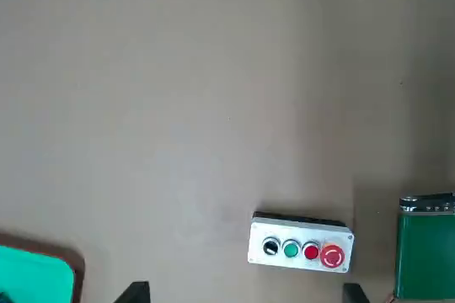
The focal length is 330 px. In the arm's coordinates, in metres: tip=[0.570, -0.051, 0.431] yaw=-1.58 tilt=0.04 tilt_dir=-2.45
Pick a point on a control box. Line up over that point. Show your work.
Control box: at (300, 245)
Going straight down, the gripper lands at: (259, 172)
Error right in the image ~ 0.068 m
Error up in the image ~ -0.111 m
Image right, in the arm's axes = (cos(yaw), sin(yaw)) = (cos(-1.58), sin(-1.58)) = (-0.009, -1.000)
Image up, in the arm's axes = (-sin(yaw), cos(yaw)) = (1.000, -0.009)
Move = error right * image right + error up * image up = 0.068 * (-0.009, -1.000) + (-0.111) * (1.000, -0.009) = (-0.112, -0.067) m
Target = tip + move = (0.570, -0.051) + (-0.112, -0.067) = (0.458, -0.118) m
Length of the move = sqrt((-0.112)**2 + (-0.067)**2) = 0.131 m
Lined up to begin with (within 0.02 m)? 0.131 >= 0.02, so no
